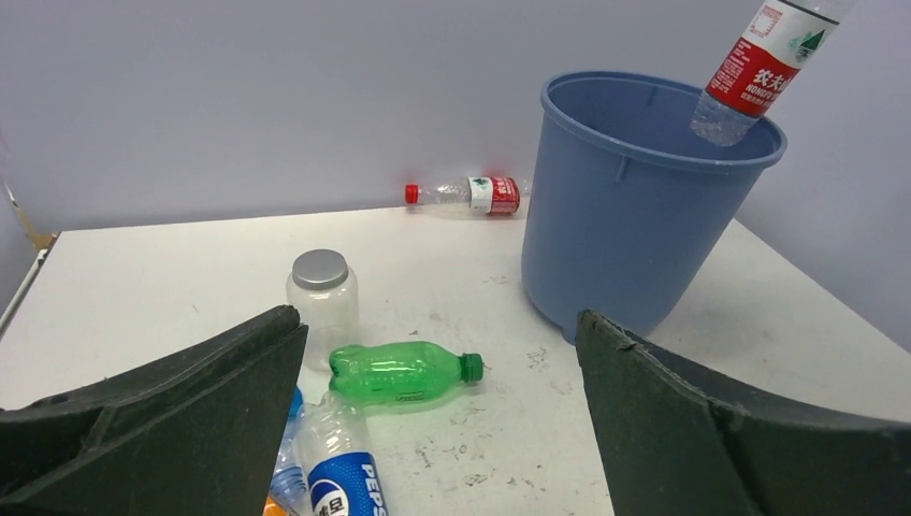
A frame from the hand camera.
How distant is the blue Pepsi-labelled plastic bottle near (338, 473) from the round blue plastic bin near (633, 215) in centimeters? 34.5 centimetres
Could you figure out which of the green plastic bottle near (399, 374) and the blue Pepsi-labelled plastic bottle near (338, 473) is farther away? the green plastic bottle
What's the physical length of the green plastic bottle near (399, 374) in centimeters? 15.6 centimetres
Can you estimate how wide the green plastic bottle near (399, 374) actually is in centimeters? 6.3 centimetres
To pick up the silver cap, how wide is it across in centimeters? 5.1 centimetres
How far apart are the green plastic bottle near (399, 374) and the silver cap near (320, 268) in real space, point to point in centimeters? 13.2 centimetres
